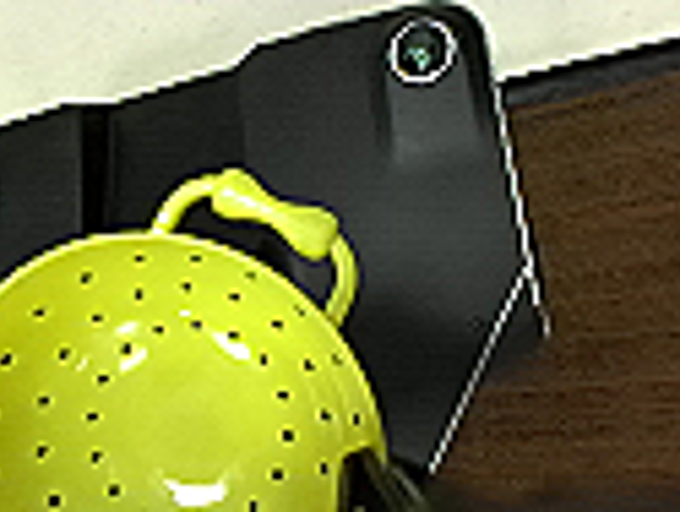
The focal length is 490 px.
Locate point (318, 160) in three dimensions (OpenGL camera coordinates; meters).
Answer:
(-0.020, 0.085, -0.440)

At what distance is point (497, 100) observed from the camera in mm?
408

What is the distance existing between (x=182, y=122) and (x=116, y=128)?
0.300 ft

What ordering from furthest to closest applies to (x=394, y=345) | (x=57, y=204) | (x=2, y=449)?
(x=57, y=204) → (x=394, y=345) → (x=2, y=449)

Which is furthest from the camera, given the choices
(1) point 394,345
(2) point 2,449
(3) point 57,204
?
(3) point 57,204

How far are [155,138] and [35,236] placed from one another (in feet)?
0.55

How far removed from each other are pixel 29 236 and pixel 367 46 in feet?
1.34

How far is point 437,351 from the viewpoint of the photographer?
38.9cm

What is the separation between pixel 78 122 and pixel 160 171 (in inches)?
4.09

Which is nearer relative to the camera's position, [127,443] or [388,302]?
[127,443]

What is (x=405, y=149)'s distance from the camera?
42.1 cm

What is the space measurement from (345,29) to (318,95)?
0.06 meters

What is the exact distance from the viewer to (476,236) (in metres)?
0.40

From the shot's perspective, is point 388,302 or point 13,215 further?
point 13,215

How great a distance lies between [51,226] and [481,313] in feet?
1.46

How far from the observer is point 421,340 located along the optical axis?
0.39 meters

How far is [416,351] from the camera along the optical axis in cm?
39.3

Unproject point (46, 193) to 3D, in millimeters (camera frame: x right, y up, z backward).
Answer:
(-324, 69, -522)

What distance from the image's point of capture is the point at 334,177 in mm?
434

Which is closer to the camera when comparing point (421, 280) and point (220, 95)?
point (421, 280)

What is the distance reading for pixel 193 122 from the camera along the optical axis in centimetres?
53.0

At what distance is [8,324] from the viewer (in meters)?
0.13

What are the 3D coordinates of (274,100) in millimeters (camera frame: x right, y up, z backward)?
(-62, 146, -457)
